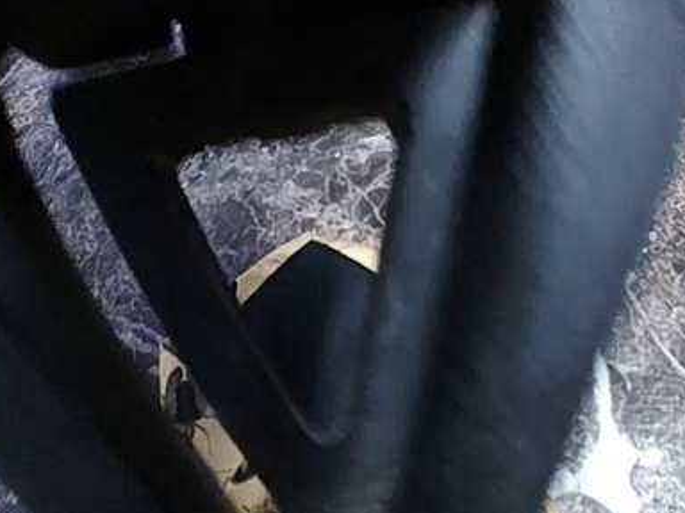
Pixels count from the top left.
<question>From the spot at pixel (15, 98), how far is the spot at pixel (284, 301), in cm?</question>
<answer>roughly 19 centimetres</answer>
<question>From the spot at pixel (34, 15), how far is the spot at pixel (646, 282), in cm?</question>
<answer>roughly 16 centimetres</answer>
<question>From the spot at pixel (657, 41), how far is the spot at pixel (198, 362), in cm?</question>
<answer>roughly 7 centimetres</answer>
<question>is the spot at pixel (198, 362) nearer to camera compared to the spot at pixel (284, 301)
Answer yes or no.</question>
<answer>yes</answer>
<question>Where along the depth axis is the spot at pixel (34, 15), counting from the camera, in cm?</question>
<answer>roughly 3 centimetres</answer>
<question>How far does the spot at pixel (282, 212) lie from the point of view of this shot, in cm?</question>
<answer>roughly 18 centimetres</answer>
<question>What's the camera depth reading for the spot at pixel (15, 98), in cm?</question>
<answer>roughly 25 centimetres</answer>
